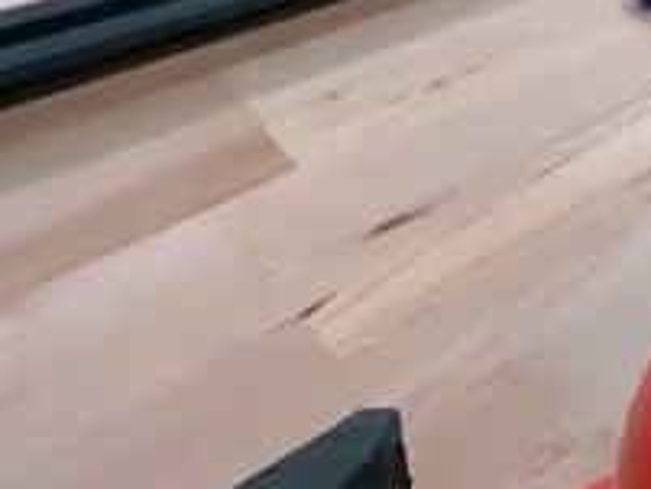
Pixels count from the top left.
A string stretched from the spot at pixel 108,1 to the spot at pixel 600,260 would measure 194 mm.
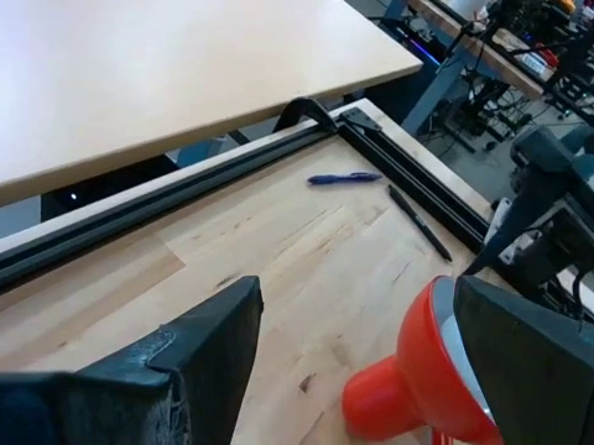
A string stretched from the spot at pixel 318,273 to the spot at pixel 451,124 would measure 3003 mm.
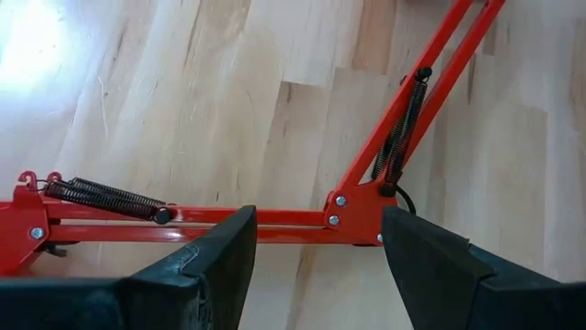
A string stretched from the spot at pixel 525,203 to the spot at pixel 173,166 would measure 285 mm.
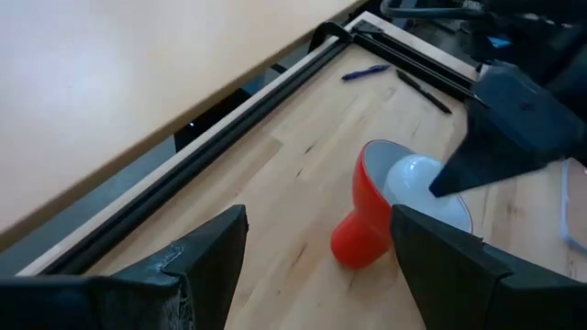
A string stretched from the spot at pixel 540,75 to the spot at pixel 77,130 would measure 465 mm.
